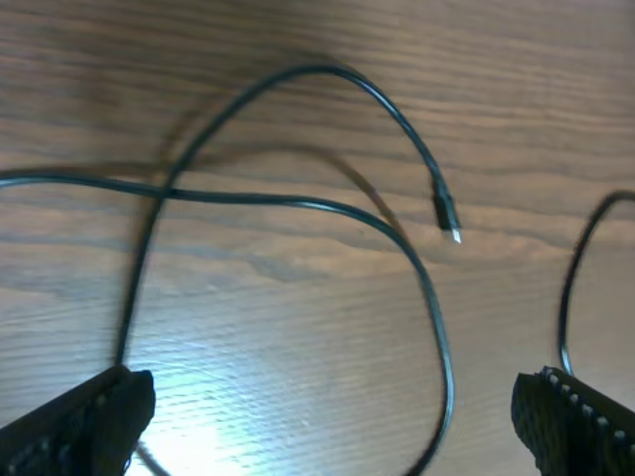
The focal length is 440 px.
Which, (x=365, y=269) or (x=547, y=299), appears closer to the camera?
(x=365, y=269)

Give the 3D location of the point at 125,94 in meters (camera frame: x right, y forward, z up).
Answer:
(-0.079, 0.184, 0.059)

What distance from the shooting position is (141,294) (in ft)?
0.63

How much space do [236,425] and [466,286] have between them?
14.2 centimetres

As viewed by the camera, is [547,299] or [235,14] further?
[547,299]

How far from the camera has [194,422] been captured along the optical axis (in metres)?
0.20

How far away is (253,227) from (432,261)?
0.328ft

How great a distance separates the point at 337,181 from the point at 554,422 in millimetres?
153

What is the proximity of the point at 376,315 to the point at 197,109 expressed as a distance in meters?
0.13

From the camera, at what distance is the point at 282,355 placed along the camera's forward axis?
21.5 cm

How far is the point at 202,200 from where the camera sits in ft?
0.65

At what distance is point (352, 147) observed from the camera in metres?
0.22

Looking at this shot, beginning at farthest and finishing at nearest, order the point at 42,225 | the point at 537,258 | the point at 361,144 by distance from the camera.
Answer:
the point at 537,258, the point at 361,144, the point at 42,225

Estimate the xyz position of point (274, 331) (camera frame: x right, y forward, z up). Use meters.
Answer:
(-0.020, 0.213, -0.045)

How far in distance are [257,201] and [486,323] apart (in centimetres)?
15.2

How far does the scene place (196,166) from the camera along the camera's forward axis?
0.641 ft

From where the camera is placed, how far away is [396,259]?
23.2cm

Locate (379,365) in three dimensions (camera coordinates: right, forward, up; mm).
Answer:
(33, 233, -68)

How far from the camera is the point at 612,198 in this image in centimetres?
28.3

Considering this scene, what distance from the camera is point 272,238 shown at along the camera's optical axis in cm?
20.9

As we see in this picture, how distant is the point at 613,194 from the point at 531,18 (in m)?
0.13

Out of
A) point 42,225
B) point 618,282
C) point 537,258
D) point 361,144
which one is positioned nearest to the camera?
point 42,225

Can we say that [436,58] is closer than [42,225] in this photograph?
No
